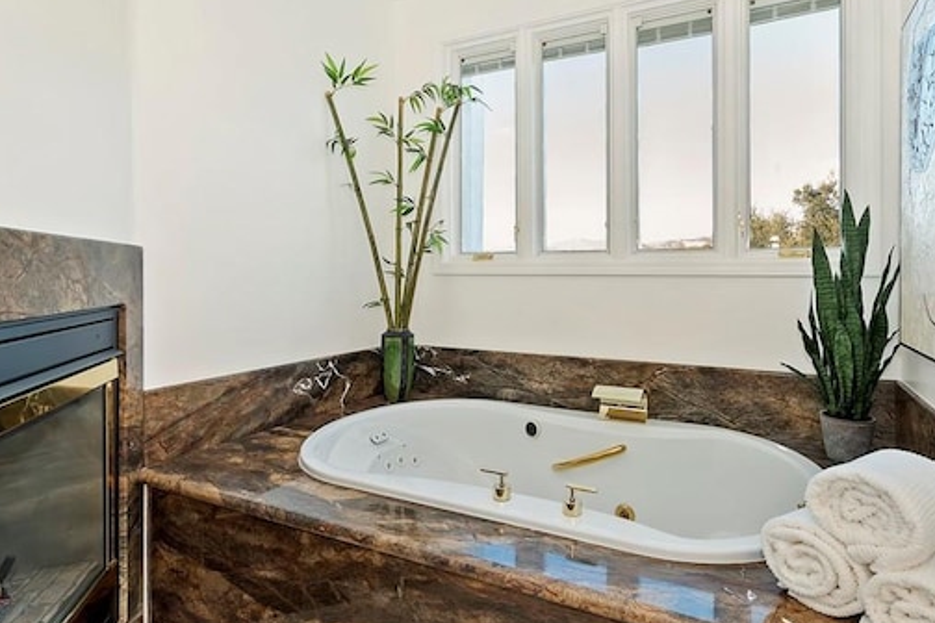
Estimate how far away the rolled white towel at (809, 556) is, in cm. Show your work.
Edge pixels: (767, 521), (859, 614)
Physical size ≈ 23.1 cm
Apparent size = √((859 − 767)² + (614 − 521)²) = 131 px
Focal length ≈ 530 px
Distance from the camera = focal length × physical size / apparent size = 530 × 23.1 / 131 = 93.5 cm
